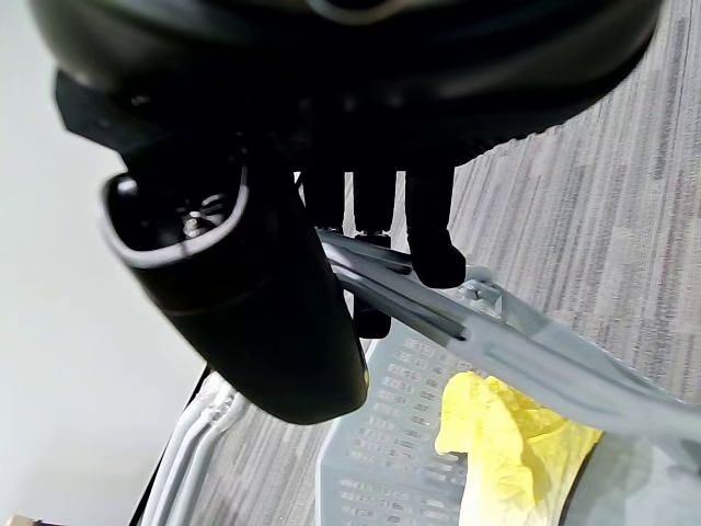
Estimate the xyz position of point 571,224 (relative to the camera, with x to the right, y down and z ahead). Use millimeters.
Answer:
(484, -106, 724)

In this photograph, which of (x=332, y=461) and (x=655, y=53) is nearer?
(x=332, y=461)

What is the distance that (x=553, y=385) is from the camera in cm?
9.9

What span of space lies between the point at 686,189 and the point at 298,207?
0.805 m

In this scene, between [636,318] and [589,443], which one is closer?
[589,443]

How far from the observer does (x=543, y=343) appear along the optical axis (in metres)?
0.102

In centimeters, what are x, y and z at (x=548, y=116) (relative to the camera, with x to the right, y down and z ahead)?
(3.6, -2.8, 6.0)

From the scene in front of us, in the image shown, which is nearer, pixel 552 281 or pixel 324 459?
pixel 324 459

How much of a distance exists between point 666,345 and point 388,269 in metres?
0.644

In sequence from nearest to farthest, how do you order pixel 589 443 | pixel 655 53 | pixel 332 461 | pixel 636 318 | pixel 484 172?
pixel 589 443
pixel 332 461
pixel 636 318
pixel 655 53
pixel 484 172

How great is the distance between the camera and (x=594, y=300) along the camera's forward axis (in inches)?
24.60

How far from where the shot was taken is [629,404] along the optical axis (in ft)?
0.325

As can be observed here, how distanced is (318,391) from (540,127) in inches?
3.03

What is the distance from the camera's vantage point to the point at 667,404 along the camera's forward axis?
100 millimetres

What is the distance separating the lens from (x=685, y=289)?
523mm

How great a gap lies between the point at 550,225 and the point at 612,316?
9.98 inches

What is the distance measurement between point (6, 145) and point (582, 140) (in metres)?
1.968

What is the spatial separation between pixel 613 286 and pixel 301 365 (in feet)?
2.389

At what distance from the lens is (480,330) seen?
0.097 m

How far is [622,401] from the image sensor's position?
0.324ft

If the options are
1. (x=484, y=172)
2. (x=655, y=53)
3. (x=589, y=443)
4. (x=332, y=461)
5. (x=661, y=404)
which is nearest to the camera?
(x=661, y=404)

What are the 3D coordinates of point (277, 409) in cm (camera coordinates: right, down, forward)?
(-1.9, 3.6, 8.6)

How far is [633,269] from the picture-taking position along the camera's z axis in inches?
23.40
